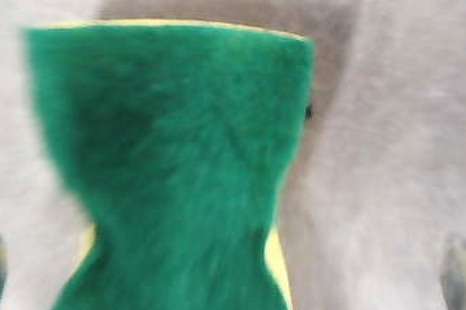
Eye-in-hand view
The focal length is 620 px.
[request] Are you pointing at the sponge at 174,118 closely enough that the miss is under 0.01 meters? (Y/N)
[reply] N
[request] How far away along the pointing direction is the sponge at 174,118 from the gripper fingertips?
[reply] That'd be 16 millimeters.
